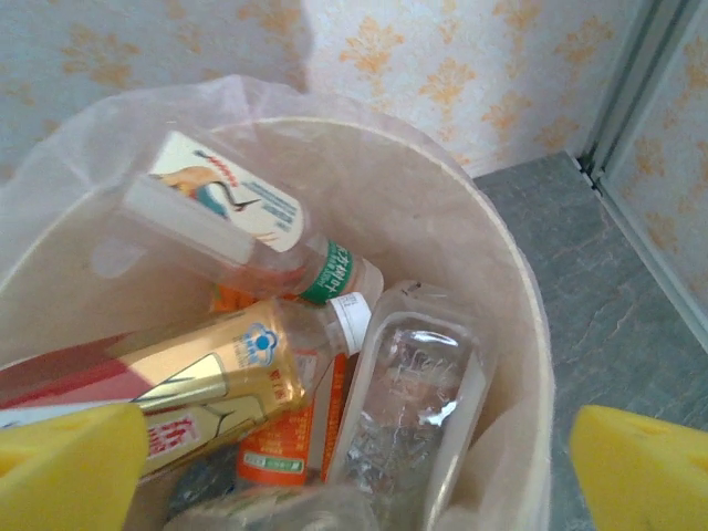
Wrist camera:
Projected onto the approach axis, the distance from the fingertips to the green label located at column 333, row 279 comes to 13cm.
Projected onto the approach axis, the distance from the fingertips to the bin located at column 387, row 193 comes to 18cm.
